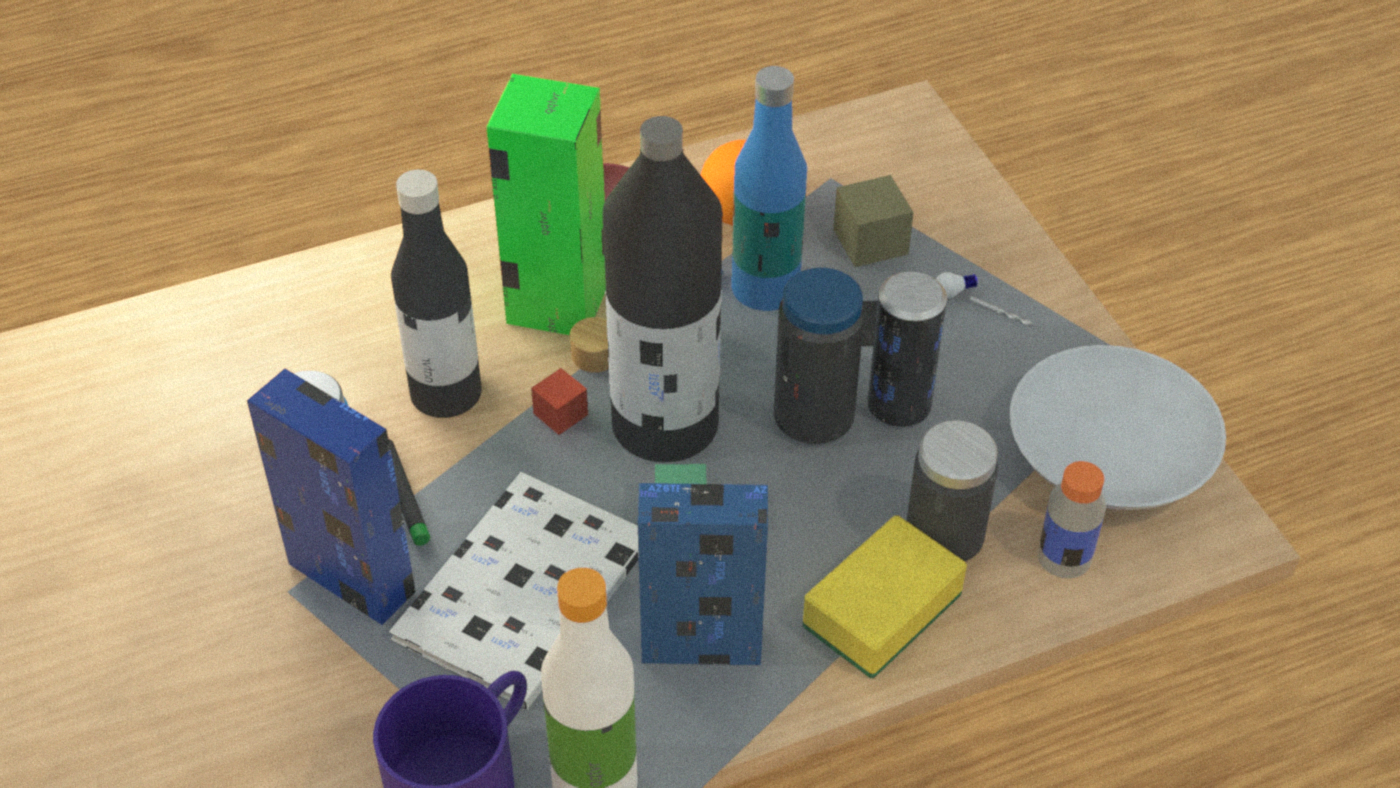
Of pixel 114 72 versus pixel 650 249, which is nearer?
pixel 650 249

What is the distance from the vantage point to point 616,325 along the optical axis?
1.451 meters

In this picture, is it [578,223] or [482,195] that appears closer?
[578,223]

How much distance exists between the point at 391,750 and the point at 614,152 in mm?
1541

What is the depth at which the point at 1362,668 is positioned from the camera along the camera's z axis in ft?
7.121

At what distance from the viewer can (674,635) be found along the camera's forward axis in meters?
1.387

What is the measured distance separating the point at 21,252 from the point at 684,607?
158.3cm

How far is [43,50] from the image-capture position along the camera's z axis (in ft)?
9.513

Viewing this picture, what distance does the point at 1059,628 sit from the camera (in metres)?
1.439

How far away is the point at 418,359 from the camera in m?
1.526

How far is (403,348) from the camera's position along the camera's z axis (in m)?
1.536

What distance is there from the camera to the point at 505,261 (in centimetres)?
158.8

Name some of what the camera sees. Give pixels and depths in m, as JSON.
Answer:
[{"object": "sponge", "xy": [883, 596], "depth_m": 1.408}, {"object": "bottle", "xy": [1073, 521], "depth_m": 1.420}]

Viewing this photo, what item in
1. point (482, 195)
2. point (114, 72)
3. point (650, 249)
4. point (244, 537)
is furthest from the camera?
point (114, 72)

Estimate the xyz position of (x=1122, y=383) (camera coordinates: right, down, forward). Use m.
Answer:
(0.348, -0.009, 1.580)

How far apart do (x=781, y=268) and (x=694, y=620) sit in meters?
0.374

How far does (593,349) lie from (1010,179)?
4.176 feet

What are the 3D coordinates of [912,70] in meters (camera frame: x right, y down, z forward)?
(0.319, -0.486, 2.879)
